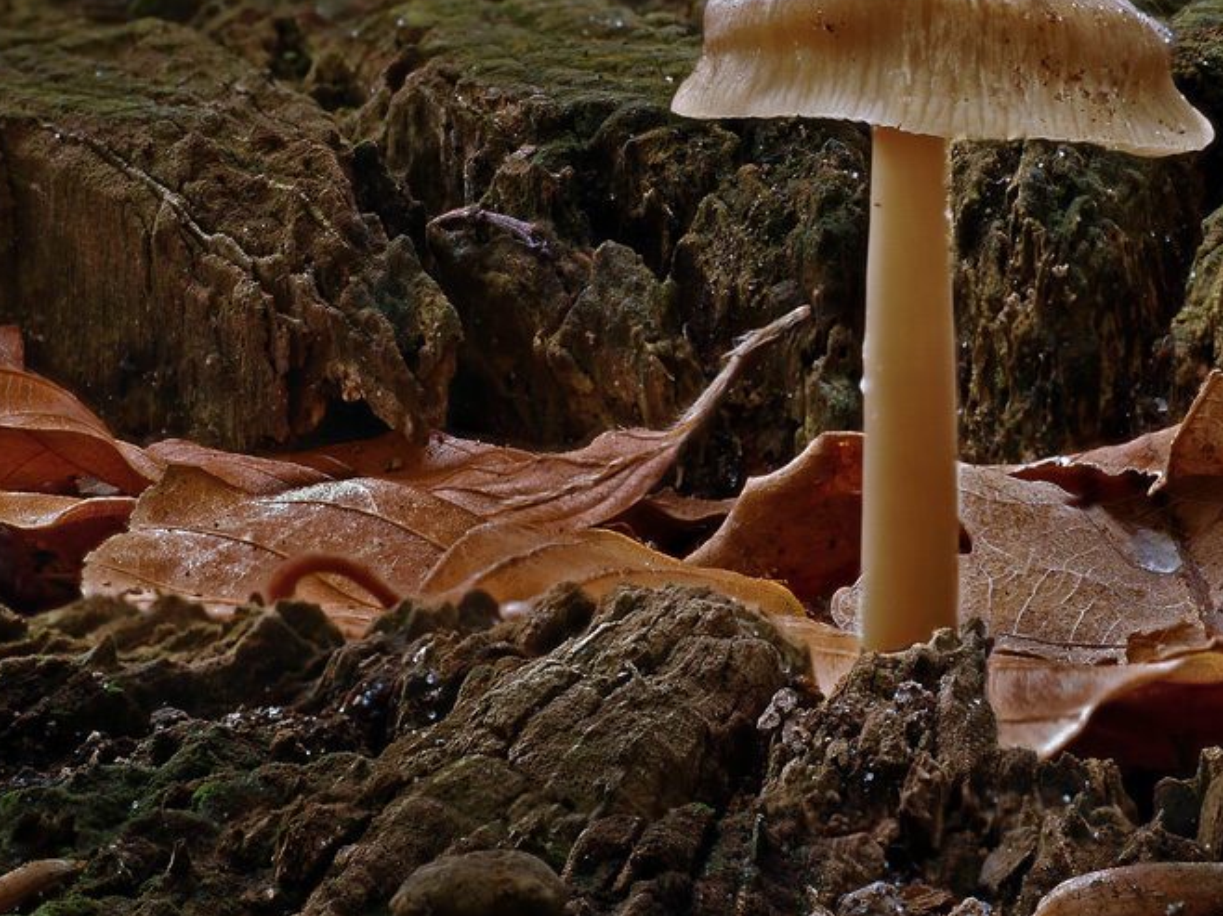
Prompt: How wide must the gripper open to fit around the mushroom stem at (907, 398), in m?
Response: 0.007 metres

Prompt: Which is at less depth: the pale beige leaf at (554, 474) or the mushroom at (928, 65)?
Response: The mushroom

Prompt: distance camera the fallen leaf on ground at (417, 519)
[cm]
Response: 19.7 centimetres

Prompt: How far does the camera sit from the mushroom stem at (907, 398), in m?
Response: 0.183 metres

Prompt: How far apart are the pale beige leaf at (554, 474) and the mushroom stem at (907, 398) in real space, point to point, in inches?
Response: 1.3 inches

